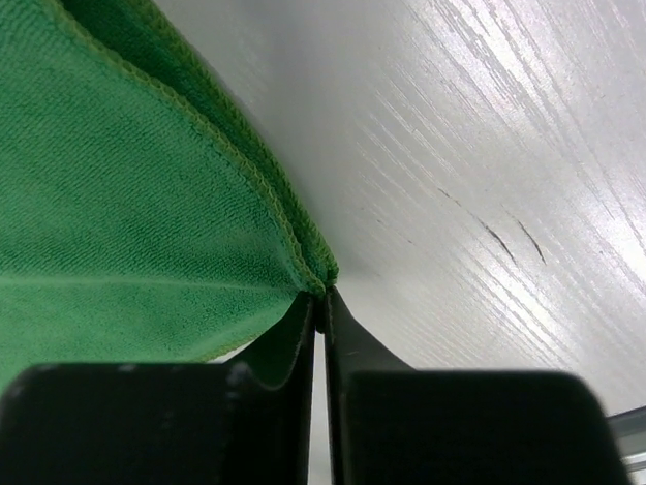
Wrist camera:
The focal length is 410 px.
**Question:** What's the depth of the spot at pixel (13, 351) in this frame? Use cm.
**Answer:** The spot at pixel (13, 351) sits about 19.0 cm away.

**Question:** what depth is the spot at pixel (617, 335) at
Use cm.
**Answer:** It's roughly 17.7 cm from the lens.

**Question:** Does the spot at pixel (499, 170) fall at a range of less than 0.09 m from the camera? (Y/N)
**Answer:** N

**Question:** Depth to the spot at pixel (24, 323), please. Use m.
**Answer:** About 0.177 m.

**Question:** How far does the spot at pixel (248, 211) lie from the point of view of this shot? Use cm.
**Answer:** Depth: 13.6 cm.

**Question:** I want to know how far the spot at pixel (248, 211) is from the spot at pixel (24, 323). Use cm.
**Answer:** Somewhere around 12.6 cm.

